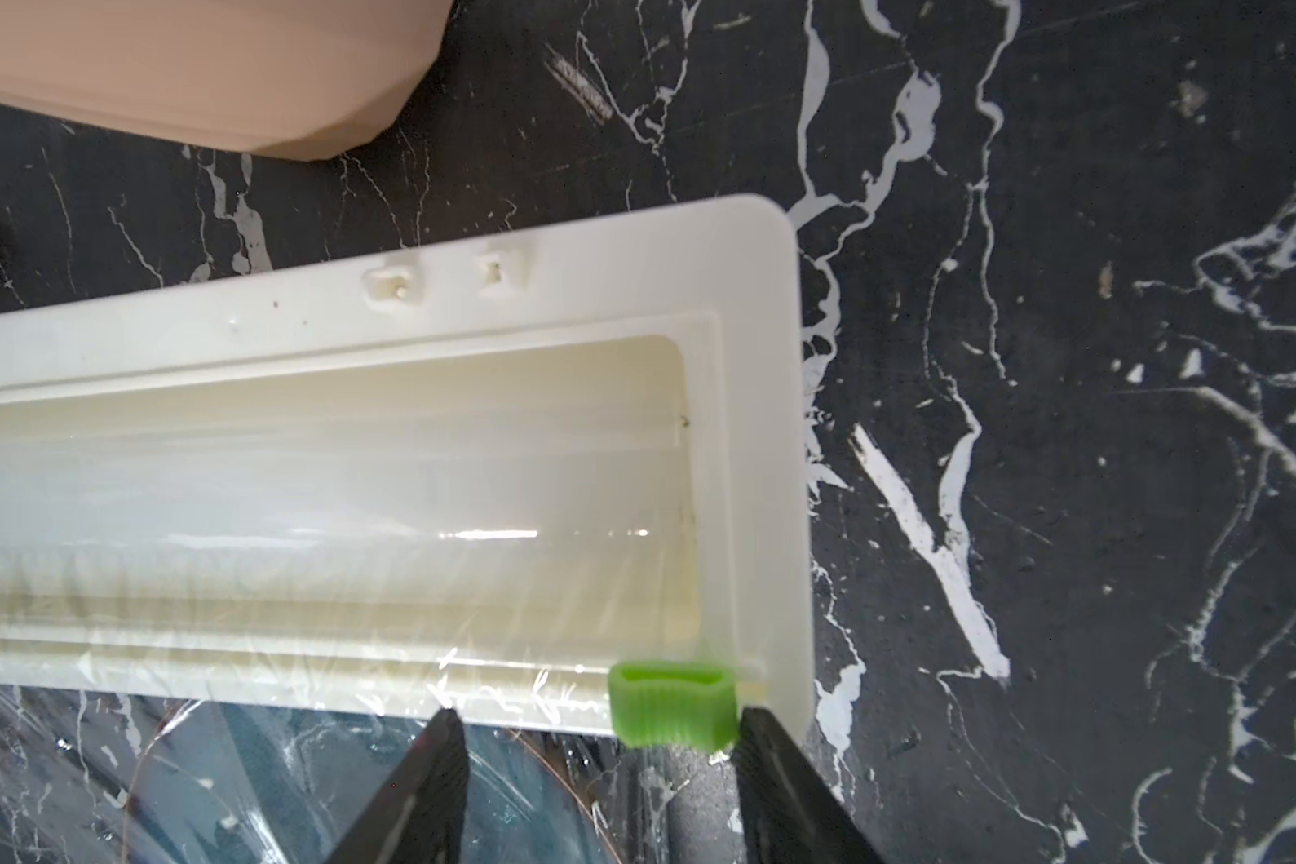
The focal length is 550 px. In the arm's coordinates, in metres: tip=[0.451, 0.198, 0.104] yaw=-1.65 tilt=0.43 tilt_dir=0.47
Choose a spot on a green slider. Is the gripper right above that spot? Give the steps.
Green slider: pixel (672, 701)
Going straight down, the gripper lands at: (607, 733)
Offset right in the image ≈ 0.011 m
Offset up in the image ≈ 0.008 m
Image right, in the arm's axes = (cos(yaw), sin(yaw)) = (cos(-1.65), sin(-1.65)) = (-0.079, -0.997)
Image up, in the arm's axes = (-sin(yaw), cos(yaw)) = (0.997, -0.079)
Move = offset right × image right + offset up × image up = 0.011 × (-0.079, -0.997) + 0.008 × (0.997, -0.079) = (0.007, -0.012) m
Goal = tip + move = (0.451, 0.198) + (0.007, -0.012) = (0.458, 0.186) m
Distance to move = √(0.007² + (-0.012)²) = 0.014 m
Lined up (within 0.02 m)? 0.014 < 0.02, so yes
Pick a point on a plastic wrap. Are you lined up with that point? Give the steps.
Plastic wrap: pixel (19, 796)
Going straight down, the gripper lands at: (607, 733)
Offset right in the image ≈ -0.316 m
Offset up in the image ≈ -0.140 m
Image right, in the arm's axes = (cos(yaw), sin(yaw)) = (cos(-1.65), sin(-1.65)) = (-0.079, -0.997)
Image up, in the arm's axes = (-sin(yaw), cos(yaw)) = (0.997, -0.079)
Move = offset right × image right + offset up × image up = -0.316 × (-0.079, -0.997) + (-0.140) × (0.997, -0.079) = (-0.115, 0.326) m
Goal = tip + move = (0.451, 0.198) + (-0.115, 0.326) = (0.336, 0.524) m
Distance to move = √((-0.115)² + 0.326²) = 0.346 m
Lined up (within 0.02 m)? 0.346 ≥ 0.02, so no
